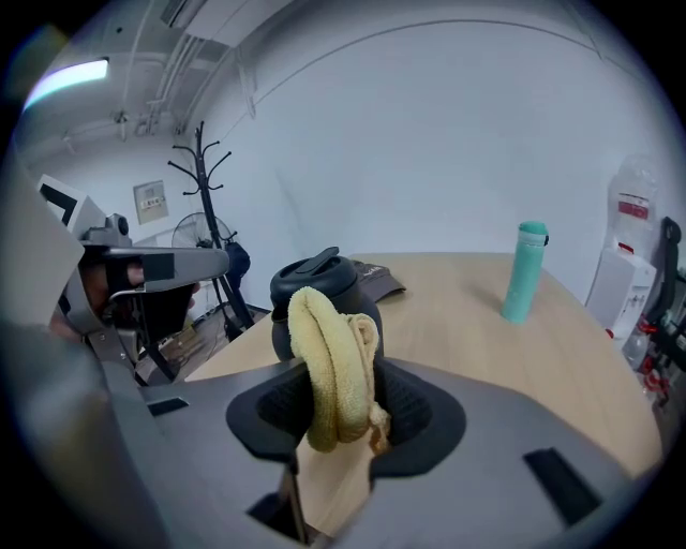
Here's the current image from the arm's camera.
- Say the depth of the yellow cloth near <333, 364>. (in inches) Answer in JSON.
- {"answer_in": 3.4}
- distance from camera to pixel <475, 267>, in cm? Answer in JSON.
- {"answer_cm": 58.1}
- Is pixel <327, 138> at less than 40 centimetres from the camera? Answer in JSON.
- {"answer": false}
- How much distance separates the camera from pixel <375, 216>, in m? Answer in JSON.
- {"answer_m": 0.943}
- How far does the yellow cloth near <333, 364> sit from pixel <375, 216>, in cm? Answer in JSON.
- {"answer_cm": 97.0}
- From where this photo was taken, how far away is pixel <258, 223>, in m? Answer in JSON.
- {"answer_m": 1.457}
